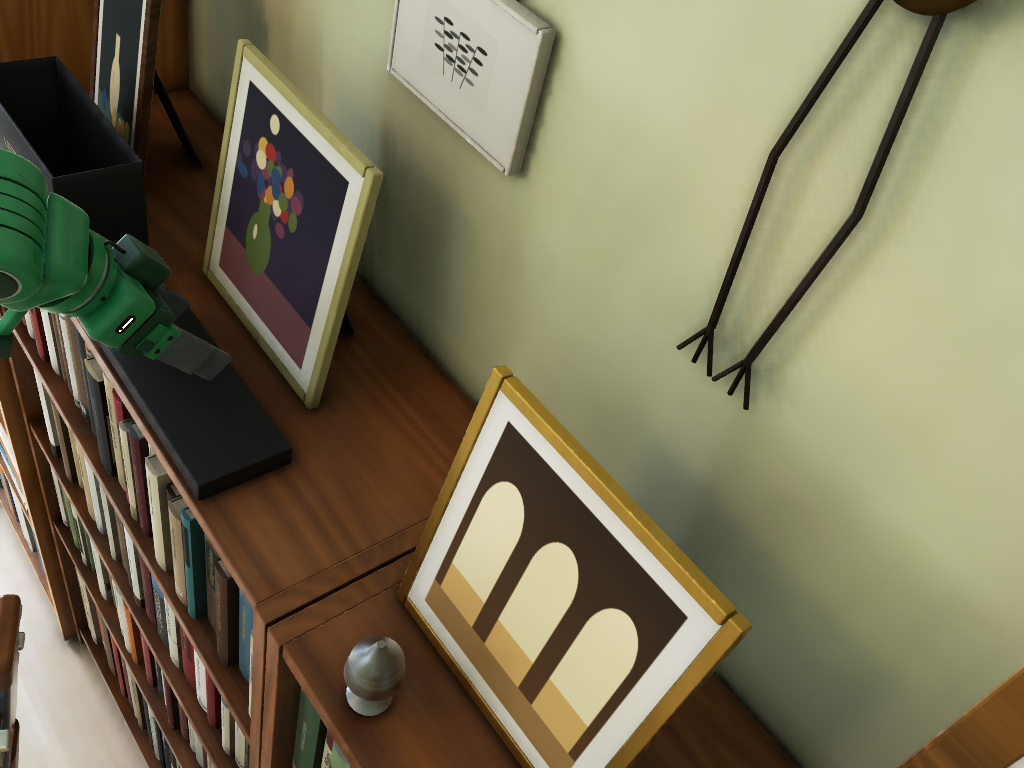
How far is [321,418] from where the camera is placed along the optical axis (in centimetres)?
87.6

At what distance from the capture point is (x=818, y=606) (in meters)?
0.660

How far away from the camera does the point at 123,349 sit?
2.306ft

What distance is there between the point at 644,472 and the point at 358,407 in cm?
30.4

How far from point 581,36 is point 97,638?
5.556 ft

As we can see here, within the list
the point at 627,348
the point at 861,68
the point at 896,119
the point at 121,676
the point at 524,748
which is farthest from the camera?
the point at 121,676

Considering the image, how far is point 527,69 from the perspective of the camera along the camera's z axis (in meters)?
0.691

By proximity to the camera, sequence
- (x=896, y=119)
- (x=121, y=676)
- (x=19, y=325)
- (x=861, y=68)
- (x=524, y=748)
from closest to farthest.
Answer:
(x=896, y=119), (x=861, y=68), (x=524, y=748), (x=19, y=325), (x=121, y=676)

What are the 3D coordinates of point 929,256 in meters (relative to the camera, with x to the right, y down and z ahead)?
(0.238, -0.073, 0.508)

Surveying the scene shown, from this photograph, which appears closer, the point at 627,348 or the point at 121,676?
the point at 627,348

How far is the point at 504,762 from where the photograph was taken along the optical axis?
679 millimetres

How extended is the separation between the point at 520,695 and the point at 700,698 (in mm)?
182

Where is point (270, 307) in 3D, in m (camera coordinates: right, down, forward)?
(-0.242, -0.077, 0.892)

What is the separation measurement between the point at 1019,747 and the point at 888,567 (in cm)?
16.8

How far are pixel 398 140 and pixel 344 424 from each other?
0.287 metres

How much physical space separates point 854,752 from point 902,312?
358 millimetres

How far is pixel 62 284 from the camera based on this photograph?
0.632 m

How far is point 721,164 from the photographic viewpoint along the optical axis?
598mm

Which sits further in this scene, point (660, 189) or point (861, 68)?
point (660, 189)

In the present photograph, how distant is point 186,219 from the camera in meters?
1.041

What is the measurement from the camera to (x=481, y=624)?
2.223 ft

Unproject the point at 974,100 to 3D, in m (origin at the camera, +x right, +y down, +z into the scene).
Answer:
(0.240, -0.147, 0.462)

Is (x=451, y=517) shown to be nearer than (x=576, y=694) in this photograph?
No
